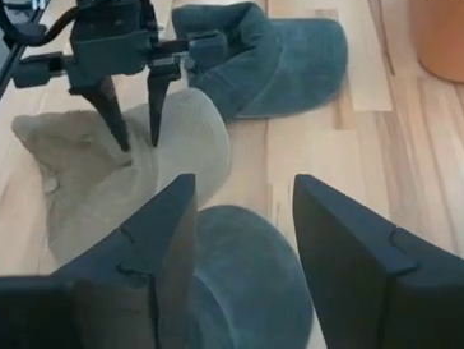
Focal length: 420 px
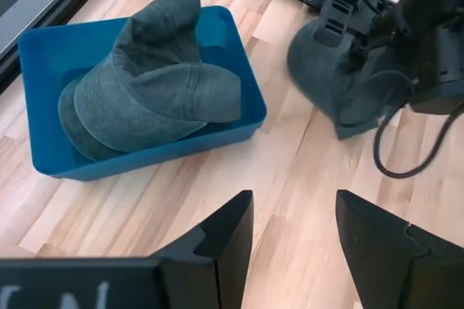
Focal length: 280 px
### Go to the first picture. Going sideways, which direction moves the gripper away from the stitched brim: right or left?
left

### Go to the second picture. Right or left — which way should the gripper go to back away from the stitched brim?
right

